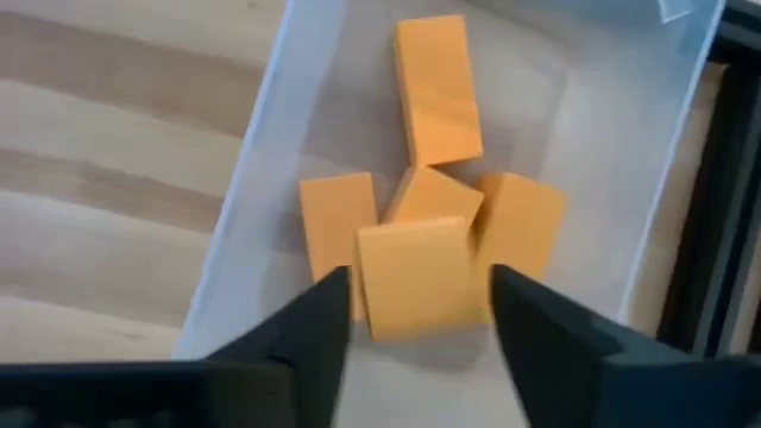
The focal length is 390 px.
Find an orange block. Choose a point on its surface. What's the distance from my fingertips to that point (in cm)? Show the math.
Where the fingertips would meet: at (424, 281), depth ~ 10.9 cm
Orange block: at (434, 73), depth ~ 16.1 cm
Forward = object depth - fingertip depth = 16.1 - 10.9 = 5.2 cm
Right of the fingertips ~ 0.9 cm
Down from the fingertips ~ -7.8 cm
Total distance = sqrt(forward**2 + right**2 + down**2) = sqrt(5.2**2 + 0.9**2 + (-7.8)**2) = 9.4 cm
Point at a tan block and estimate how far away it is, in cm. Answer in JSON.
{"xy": [432, 196], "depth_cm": 15.0}
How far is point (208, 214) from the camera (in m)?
0.170
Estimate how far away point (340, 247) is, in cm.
15.9
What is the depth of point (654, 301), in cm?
19.8
